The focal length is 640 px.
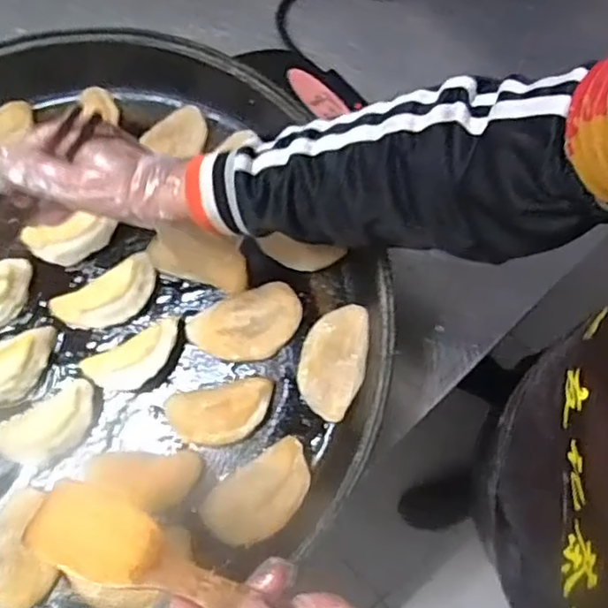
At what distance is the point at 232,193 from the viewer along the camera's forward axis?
1.388 feet

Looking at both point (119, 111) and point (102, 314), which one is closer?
point (102, 314)

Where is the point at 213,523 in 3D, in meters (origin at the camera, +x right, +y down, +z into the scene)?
(-0.076, 0.185, 0.535)

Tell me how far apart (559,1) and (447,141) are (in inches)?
27.96

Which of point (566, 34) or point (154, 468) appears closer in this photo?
point (154, 468)

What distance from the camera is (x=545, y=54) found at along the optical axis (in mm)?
981

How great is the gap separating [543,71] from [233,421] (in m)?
0.788

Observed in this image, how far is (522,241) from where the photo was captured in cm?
36.4

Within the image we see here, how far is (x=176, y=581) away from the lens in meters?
0.403

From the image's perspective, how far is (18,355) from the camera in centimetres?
57.0

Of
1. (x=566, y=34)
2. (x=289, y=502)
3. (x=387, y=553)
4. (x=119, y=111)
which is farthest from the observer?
(x=387, y=553)

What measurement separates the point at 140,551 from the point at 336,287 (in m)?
0.277

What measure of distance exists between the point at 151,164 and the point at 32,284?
9.71 inches

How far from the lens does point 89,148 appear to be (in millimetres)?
441

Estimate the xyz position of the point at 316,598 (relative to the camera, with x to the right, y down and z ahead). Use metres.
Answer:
(0.008, 0.182, 0.394)

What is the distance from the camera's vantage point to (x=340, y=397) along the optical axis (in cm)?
54.7

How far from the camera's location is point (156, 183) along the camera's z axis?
0.435 m

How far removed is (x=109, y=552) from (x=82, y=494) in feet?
0.158

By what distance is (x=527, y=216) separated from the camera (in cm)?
33.9

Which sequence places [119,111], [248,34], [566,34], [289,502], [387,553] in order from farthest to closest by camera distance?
1. [387,553]
2. [566,34]
3. [248,34]
4. [119,111]
5. [289,502]

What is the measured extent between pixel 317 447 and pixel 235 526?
0.308 feet

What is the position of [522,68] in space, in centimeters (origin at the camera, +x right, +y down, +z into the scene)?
(34.6, -37.3, 100.7)

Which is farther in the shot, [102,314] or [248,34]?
[248,34]
